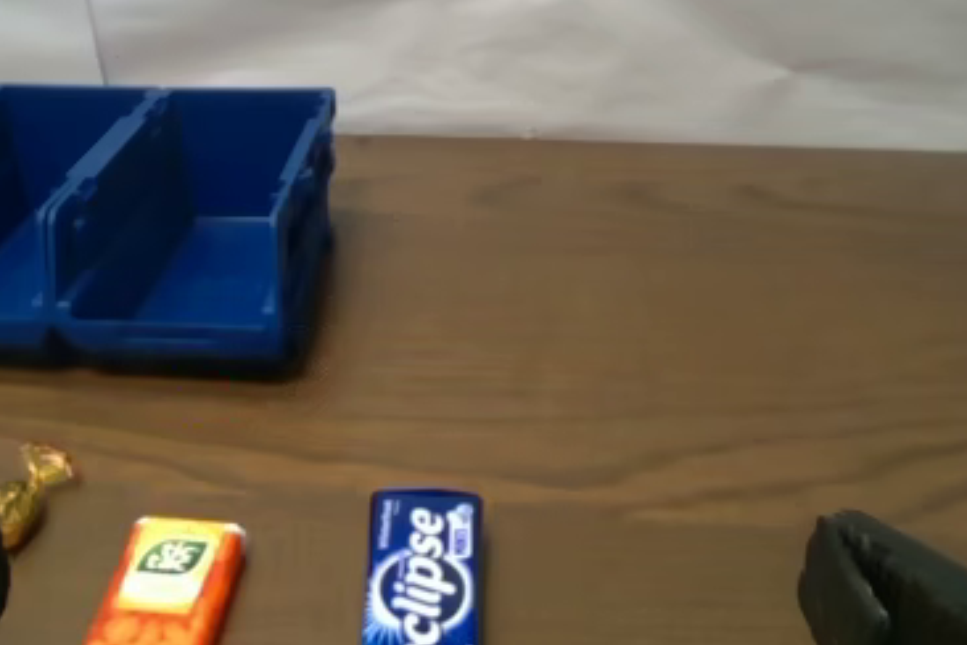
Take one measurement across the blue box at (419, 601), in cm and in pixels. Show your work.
Physical span ≈ 3.5 cm
Edge pixels: (365, 601), (482, 601)
Span in pixels = 482 - 365 = 117 px
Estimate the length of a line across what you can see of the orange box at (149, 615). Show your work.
Physical span ≈ 3.8 cm
Edge pixels: (105, 601), (218, 638)
Span in pixels = sqrt((218 - 105)^2 + (638 - 601)^2) = 119 px
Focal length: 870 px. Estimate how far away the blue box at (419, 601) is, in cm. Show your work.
Distance = focal length * physical span / span in pixels = 870 * 3.5 / 117 = 26.0 cm
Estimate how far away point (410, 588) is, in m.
0.265
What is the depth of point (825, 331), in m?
0.418
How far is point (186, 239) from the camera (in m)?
0.495
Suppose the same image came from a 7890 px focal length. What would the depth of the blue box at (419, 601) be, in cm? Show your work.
Distance = focal length * physical span / span in pixels = 7890 * 3.5 / 117 = 236.0 cm
